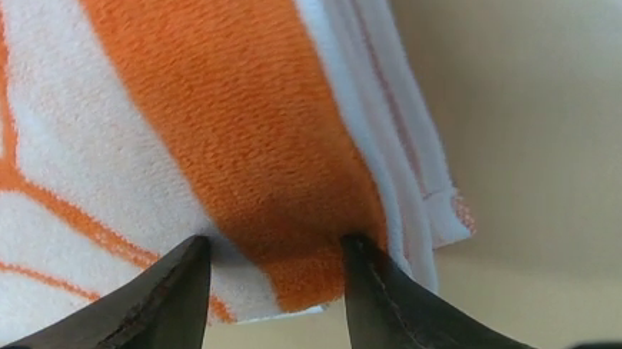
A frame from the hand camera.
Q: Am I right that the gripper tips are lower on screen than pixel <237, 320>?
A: No
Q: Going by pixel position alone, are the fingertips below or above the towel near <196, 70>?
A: Below
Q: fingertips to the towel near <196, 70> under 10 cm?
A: Yes
